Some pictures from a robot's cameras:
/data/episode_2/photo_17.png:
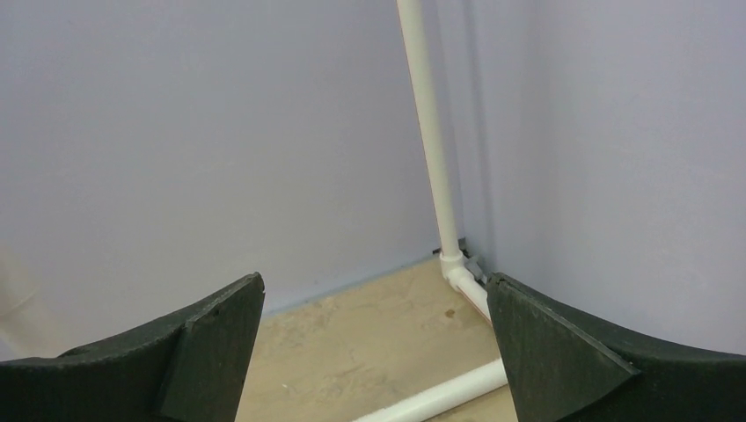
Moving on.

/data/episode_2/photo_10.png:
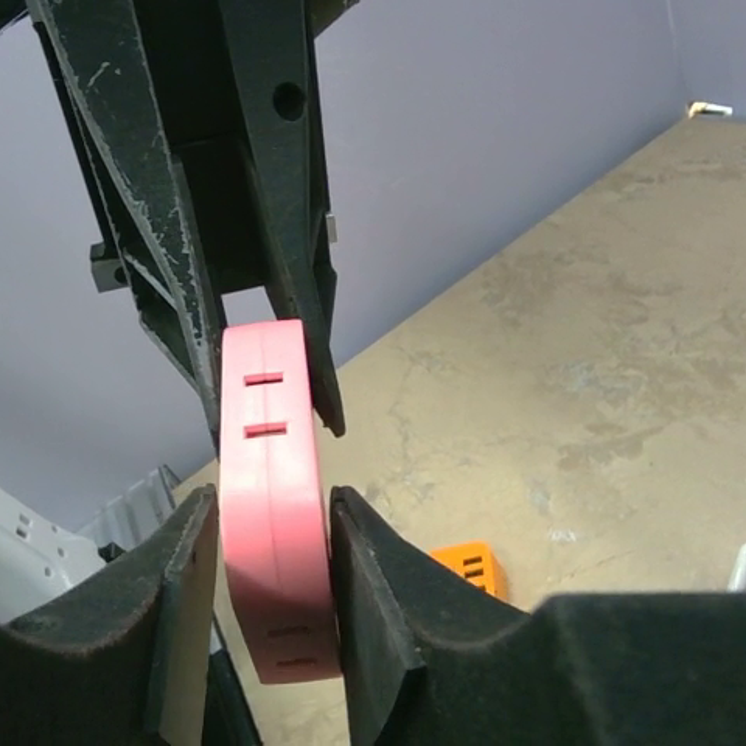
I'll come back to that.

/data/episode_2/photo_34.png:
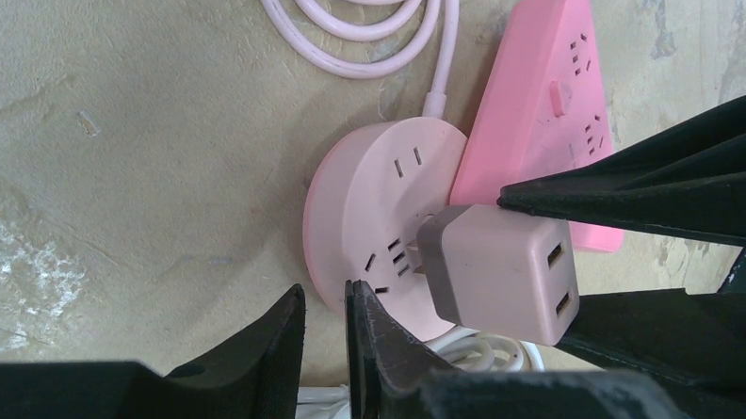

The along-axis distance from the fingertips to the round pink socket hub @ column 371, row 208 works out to one inch.
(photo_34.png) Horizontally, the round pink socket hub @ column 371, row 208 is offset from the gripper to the right.
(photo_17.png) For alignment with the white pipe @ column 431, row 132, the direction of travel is right.
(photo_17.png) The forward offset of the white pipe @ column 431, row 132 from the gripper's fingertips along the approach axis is twelve inches.
